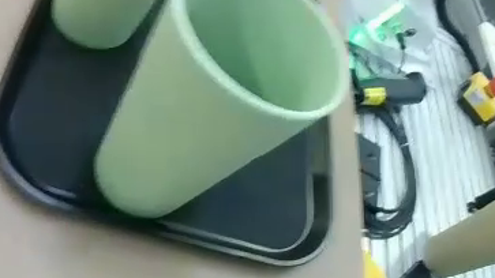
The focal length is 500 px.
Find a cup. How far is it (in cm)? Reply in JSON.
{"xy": [168, 139], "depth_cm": 22.1}
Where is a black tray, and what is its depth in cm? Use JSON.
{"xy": [265, 214], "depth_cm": 36.3}
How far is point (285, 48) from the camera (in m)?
0.248
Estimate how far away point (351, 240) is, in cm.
39.9
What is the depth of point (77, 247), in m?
0.291
